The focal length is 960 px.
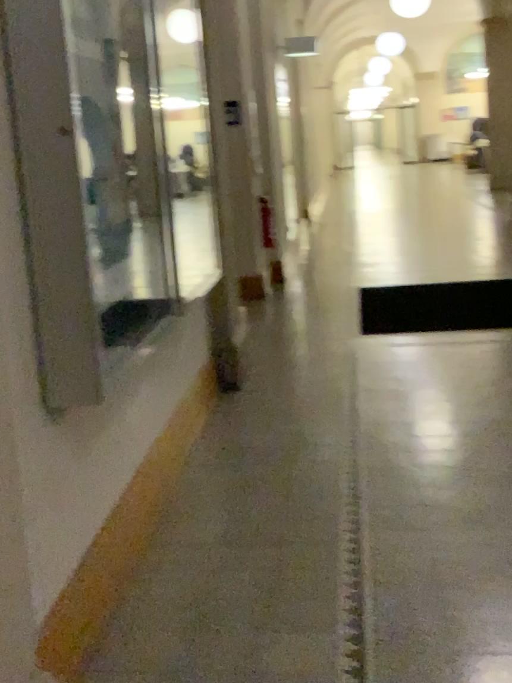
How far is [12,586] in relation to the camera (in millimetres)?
2033

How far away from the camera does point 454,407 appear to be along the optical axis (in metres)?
4.68

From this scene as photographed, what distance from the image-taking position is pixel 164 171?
3642mm

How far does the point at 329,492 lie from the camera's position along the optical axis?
3785 millimetres

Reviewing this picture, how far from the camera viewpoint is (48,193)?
2423 millimetres

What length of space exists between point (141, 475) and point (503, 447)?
151 cm

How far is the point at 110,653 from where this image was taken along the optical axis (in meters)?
2.73

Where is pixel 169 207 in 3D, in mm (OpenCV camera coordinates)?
(-344, -530, 3737)

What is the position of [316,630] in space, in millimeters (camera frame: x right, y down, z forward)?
(165, 805, 2788)

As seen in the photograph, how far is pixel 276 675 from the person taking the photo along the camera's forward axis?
2584 millimetres

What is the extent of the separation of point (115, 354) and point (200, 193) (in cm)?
144

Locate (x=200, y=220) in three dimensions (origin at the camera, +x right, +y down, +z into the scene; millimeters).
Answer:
(-269, -582, 4574)

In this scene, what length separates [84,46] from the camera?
2.88 meters

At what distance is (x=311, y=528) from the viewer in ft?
11.4
